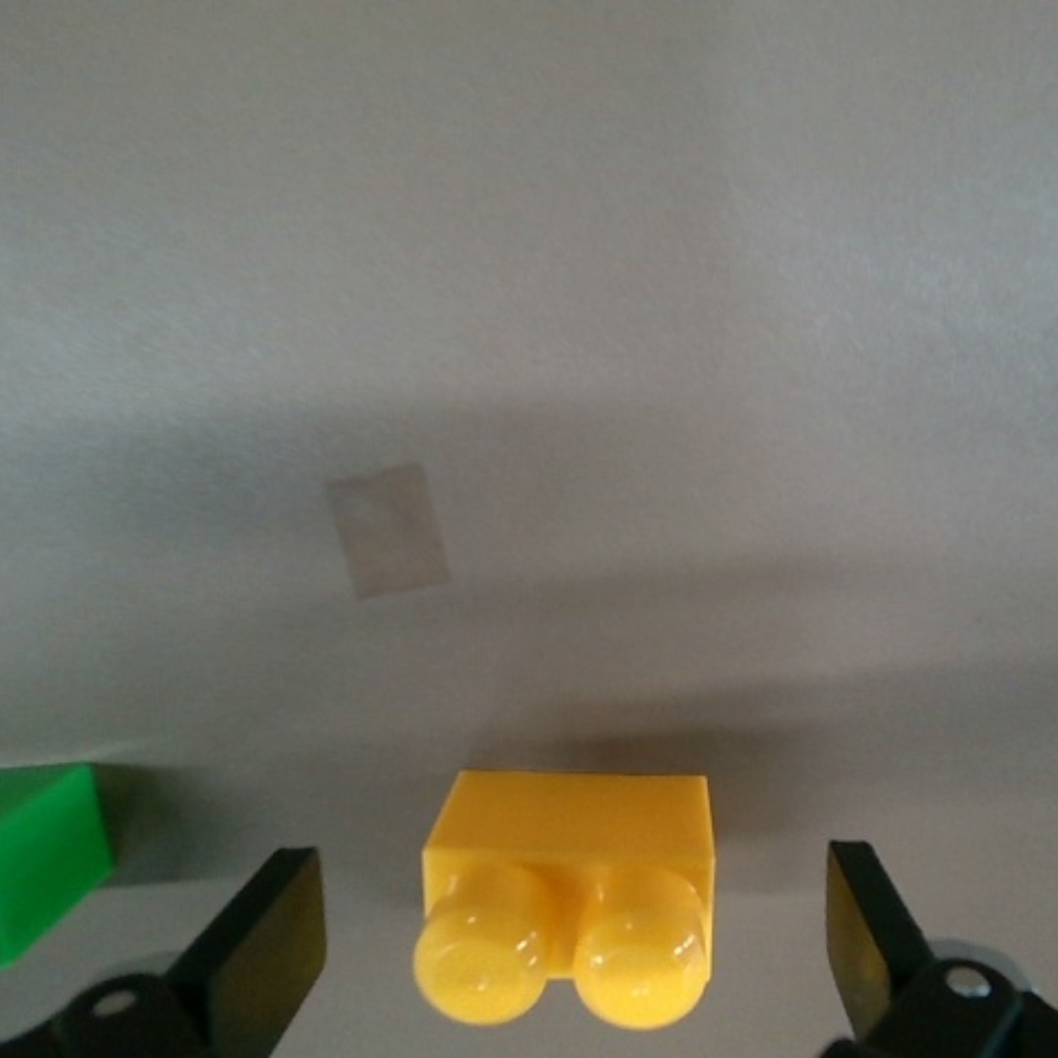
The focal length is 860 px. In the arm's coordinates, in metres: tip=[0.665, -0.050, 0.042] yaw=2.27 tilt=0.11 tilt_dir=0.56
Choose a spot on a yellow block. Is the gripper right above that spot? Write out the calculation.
Yellow block: pixel (560, 876)
Going straight down, the gripper lands at: (595, 744)
Offset right in the image ≈ -0.005 m
Offset up in the image ≈ -0.014 m
Image right, in the arm's axes = (cos(yaw), sin(yaw)) = (cos(2.27), sin(2.27)) = (-0.644, 0.765)
Image up, in the arm's axes = (-sin(yaw), cos(yaw)) = (-0.765, -0.644)
Move = offset right * image right + offset up * image up = -0.005 * (-0.644, 0.765) + (-0.014) * (-0.765, -0.644) = (0.014, 0.005) m
Goal = tip + move = (0.665, -0.050) + (0.014, 0.005) = (0.679, -0.045) m
Distance to move = sqrt(0.014^2 + 0.005^2) = 0.015 m
Lined up (within 0.02 m)? 0.015 < 0.02, so yes
